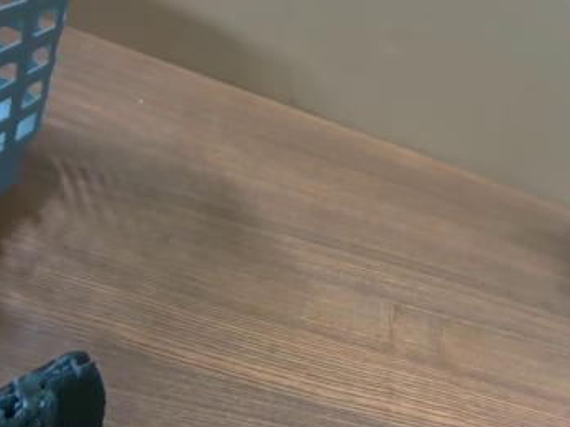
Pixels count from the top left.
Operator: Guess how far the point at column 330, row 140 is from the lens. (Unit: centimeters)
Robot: about 57.9 cm
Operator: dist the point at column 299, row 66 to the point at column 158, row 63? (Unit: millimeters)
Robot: about 153 mm
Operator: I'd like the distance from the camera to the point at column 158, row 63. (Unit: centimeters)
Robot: about 60.9 cm
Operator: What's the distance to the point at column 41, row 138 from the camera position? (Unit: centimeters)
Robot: about 43.7 cm
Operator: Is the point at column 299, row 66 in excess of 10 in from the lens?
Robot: yep
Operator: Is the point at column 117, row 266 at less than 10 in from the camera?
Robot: nope
